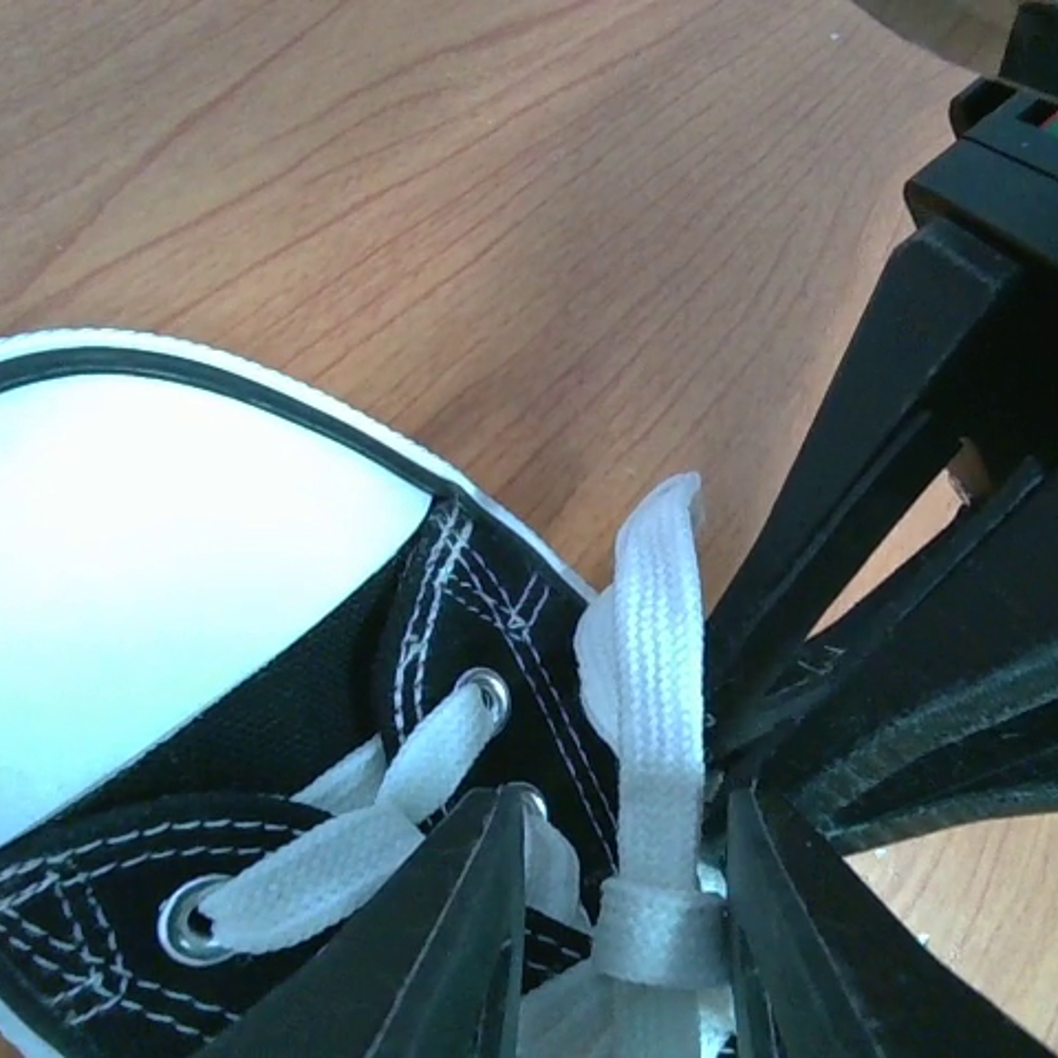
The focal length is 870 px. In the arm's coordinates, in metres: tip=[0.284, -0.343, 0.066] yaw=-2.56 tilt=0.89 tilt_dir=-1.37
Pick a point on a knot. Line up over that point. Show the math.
Knot: at (662, 937)
Where the gripper would land: (628, 843)
Offset right in the picture ≈ 0.001 m
Offset up in the picture ≈ -0.009 m
Picture right, in the arm's axes = (cos(yaw), sin(yaw)) = (cos(-2.56), sin(-2.56)) = (-0.836, -0.549)
Picture up, in the arm's axes = (-sin(yaw), cos(yaw)) = (0.549, -0.836)
Move = offset right * picture right + offset up * picture up = 0.001 * (-0.836, -0.549) + (-0.009) * (0.549, -0.836) = (-0.006, 0.007) m
Target = tip + move = (0.284, -0.343) + (-0.006, 0.007) = (0.278, -0.336) m
Distance to move = sqrt((-0.006)^2 + 0.007^2) = 0.009 m
Lined up before the move (within 0.02 m)? 0.009 < 0.02, so yes
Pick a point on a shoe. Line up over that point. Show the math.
Shoe: at (241, 633)
Where the gripper would land: (628, 843)
Offset right in the picture ≈ -0.043 m
Offset up in the picture ≈ 0.024 m
Picture right, in the arm's axes = (cos(yaw), sin(yaw)) = (cos(-2.56), sin(-2.56)) = (-0.836, -0.549)
Picture up, in the arm's axes = (-sin(yaw), cos(yaw)) = (0.549, -0.836)
Move = offset right * picture right + offset up * picture up = -0.043 * (-0.836, -0.549) + 0.024 * (0.549, -0.836) = (0.049, 0.004) m
Target = tip + move = (0.284, -0.343) + (0.049, 0.004) = (0.333, -0.339) m
Distance to move = sqrt(0.049^2 + 0.004^2) = 0.049 m
Lined up before the move (within 0.02 m)? 0.049 >= 0.02, so no
